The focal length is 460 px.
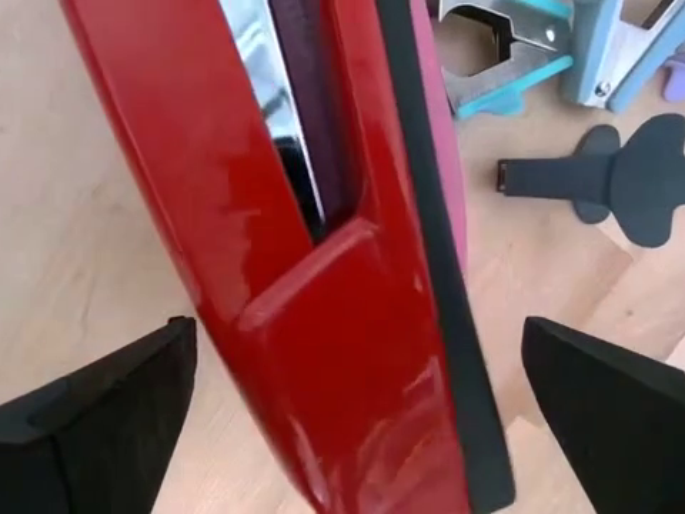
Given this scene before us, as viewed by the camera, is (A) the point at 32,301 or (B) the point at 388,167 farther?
(A) the point at 32,301

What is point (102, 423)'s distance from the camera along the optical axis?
6.6cm

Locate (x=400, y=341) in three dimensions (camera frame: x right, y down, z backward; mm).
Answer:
(10, 15, -79)

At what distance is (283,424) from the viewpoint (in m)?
0.08

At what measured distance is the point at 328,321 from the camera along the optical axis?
0.08 meters

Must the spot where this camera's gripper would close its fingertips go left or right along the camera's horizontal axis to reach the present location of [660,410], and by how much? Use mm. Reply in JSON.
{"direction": "right", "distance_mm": 42}

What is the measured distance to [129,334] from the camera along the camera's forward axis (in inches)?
5.90

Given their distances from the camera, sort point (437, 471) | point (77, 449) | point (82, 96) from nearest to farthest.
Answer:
1. point (77, 449)
2. point (437, 471)
3. point (82, 96)

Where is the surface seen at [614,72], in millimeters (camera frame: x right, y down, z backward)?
(91, -62, -158)

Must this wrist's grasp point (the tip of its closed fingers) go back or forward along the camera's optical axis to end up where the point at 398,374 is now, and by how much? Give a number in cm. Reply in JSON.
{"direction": "back", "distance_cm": 2.9}

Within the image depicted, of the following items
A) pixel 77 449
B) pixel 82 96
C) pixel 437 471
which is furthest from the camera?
pixel 82 96

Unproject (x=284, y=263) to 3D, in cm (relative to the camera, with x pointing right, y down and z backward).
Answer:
(-1.0, 0.1, -7.6)

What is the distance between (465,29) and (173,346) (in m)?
0.14

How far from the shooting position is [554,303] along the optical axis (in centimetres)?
18.5

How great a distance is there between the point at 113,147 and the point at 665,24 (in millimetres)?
180

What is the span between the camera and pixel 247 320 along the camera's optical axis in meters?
0.07

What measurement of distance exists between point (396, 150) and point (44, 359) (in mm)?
137

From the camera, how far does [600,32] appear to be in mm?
148

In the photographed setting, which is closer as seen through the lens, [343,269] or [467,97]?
[343,269]

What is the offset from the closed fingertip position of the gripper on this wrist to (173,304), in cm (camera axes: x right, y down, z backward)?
(-6.2, -0.4, -4.2)

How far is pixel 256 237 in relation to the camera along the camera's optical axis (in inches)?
2.93

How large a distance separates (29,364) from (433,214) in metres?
0.14

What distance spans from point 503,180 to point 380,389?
0.345ft

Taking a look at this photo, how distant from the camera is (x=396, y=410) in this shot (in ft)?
0.27

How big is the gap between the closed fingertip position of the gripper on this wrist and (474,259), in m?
0.08

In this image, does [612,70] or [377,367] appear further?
[612,70]
